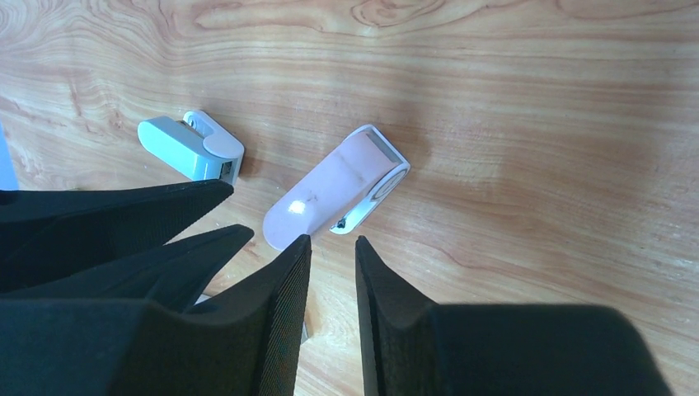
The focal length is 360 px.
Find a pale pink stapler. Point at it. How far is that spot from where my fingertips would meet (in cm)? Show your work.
Where the fingertips would meet: pixel (332, 242), depth ~ 14.9 cm
Pale pink stapler: pixel (340, 191), depth ~ 15.1 cm
Ahead = object depth - fingertip depth = 15.1 - 14.9 = 0.2 cm
Right of the fingertips ~ 0.4 cm
Down from the fingertips ~ -2.1 cm
Straight-line distance = sqrt(ahead**2 + right**2 + down**2) = sqrt(0.2**2 + 0.4**2 + (-2.1)**2) = 2.1 cm
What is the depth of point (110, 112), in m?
0.340
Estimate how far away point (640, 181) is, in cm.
12.3
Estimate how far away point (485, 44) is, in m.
0.140
